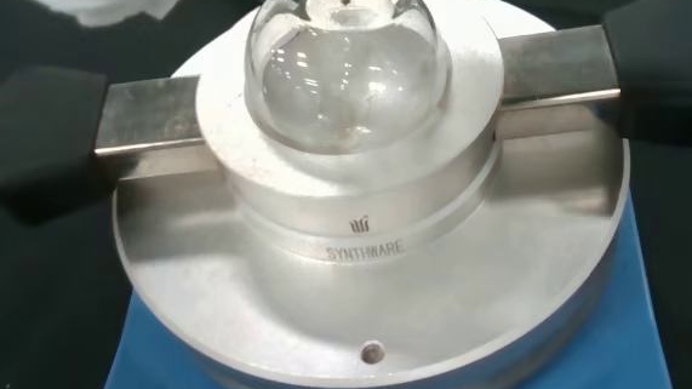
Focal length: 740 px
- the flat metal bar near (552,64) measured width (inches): 1.0
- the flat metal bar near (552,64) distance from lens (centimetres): 18.6
